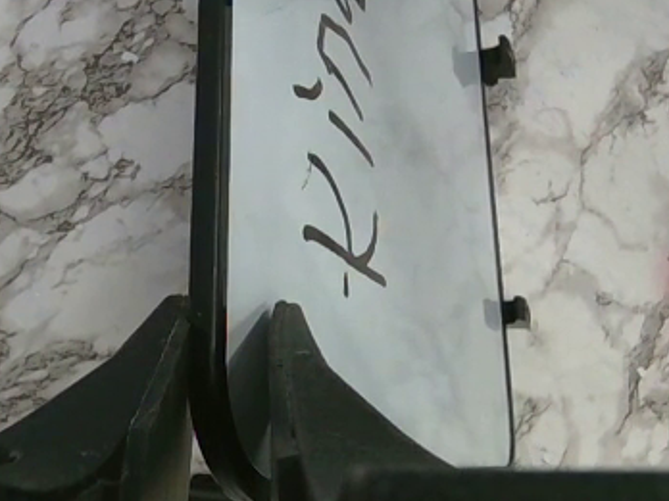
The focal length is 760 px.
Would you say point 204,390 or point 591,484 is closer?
point 591,484

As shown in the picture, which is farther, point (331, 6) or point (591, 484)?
point (331, 6)

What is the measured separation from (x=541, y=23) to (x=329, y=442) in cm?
47.5

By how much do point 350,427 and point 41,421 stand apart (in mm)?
36

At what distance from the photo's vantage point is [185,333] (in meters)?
0.123

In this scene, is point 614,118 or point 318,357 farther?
point 614,118

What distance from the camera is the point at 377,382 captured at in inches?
8.32

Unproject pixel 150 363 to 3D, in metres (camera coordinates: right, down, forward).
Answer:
(-0.026, 0.016, 0.106)

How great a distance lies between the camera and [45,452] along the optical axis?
0.074 m

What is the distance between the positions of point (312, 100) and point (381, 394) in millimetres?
84

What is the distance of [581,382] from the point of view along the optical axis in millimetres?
463

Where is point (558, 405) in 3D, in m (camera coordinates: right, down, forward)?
(0.128, 0.090, 0.452)

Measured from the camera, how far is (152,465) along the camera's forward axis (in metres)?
0.084

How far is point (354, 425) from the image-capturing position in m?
0.087

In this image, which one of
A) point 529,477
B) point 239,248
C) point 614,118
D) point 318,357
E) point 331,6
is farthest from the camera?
point 614,118

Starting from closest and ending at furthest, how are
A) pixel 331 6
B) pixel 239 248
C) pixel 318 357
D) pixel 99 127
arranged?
pixel 318 357, pixel 239 248, pixel 331 6, pixel 99 127

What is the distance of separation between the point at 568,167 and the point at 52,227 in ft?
1.047

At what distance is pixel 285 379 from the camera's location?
0.102 meters

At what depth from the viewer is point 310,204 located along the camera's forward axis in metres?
0.178

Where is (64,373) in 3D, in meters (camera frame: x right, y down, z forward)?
(-0.120, 0.055, 0.326)

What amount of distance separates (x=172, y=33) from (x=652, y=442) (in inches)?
14.68

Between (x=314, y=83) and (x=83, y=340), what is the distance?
196 millimetres

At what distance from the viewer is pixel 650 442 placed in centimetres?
48.0
